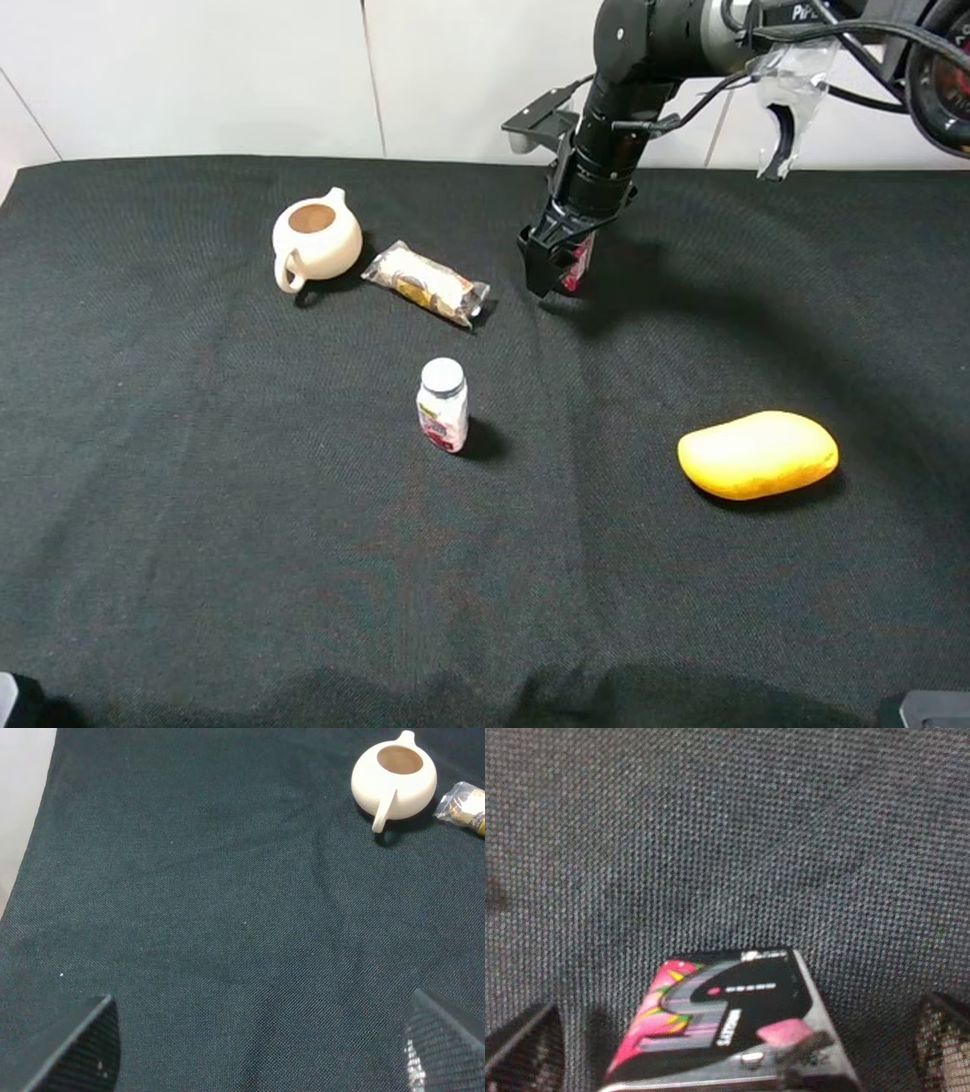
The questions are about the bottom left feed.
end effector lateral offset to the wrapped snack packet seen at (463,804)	Right: 24.1 centimetres
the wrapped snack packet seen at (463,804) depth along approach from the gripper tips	33.2 centimetres
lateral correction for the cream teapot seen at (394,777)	Right: 15.7 centimetres
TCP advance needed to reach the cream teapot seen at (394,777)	32.5 centimetres
